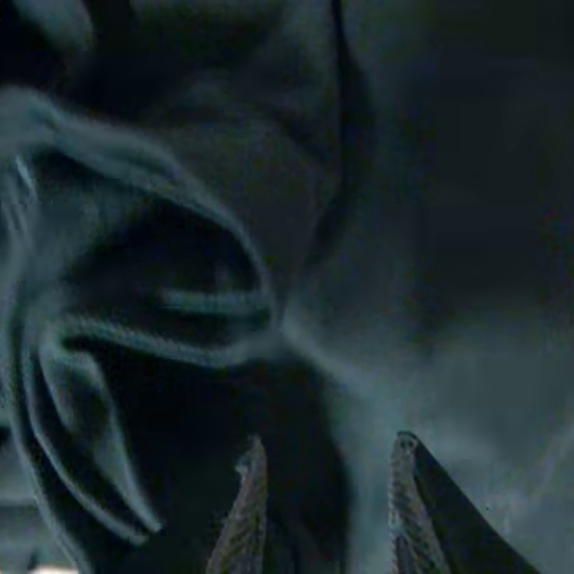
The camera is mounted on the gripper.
Distance from the claw tips to the black cloth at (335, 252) is estimated at 62 millimeters.
